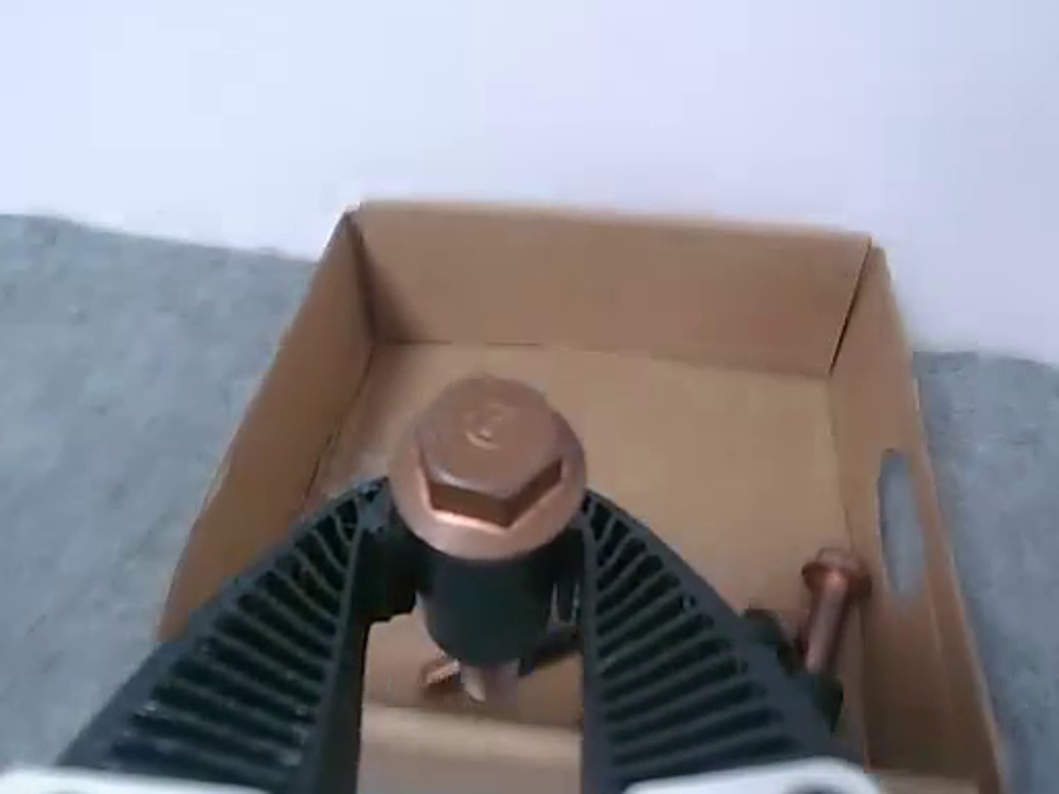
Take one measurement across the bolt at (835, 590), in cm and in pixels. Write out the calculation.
Actual size: about 4.0 cm
Edges: (831, 670), (838, 547)
Apparent size = sqrt((838 - 831)^2 + (670 - 547)^2) = 123 px
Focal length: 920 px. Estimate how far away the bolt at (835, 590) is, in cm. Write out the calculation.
Distance from the camera = focal length * actual size / apparent size = 920 * 4.0 / 123 = 29.9 cm
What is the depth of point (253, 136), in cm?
39.1
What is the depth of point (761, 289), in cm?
35.6
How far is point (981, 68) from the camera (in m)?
0.32
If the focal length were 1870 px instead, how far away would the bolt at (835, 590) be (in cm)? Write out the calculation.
Distance from the camera = focal length * actual size / apparent size = 1870 * 4.0 / 123 = 60.8 cm
